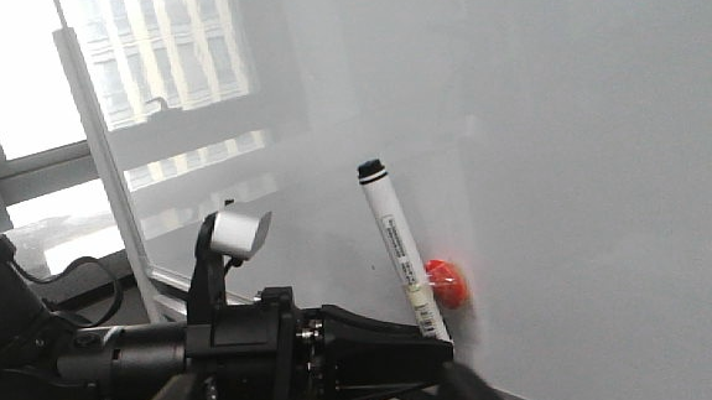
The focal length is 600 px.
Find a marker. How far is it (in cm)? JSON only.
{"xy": [374, 180], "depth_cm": 30.2}
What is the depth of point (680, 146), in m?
0.211
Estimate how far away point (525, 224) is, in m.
0.276
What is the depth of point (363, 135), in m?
0.346
